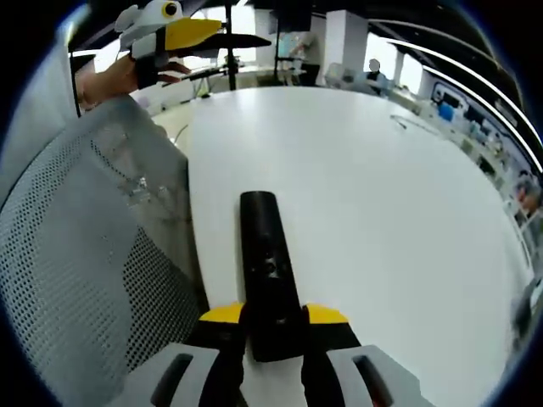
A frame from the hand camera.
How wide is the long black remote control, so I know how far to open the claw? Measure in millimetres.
33
